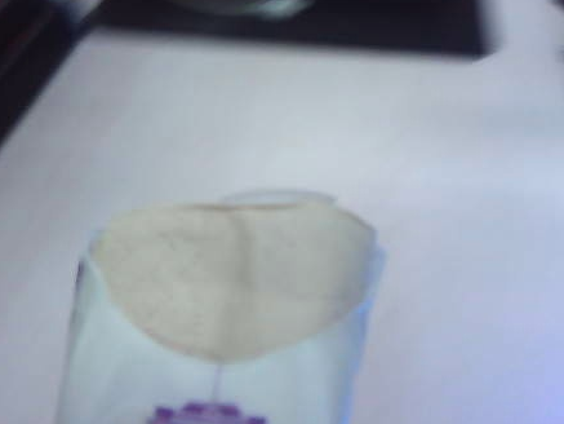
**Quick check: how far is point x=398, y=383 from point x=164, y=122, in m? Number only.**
0.191

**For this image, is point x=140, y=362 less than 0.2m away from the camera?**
Yep

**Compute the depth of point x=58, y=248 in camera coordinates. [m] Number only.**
0.267

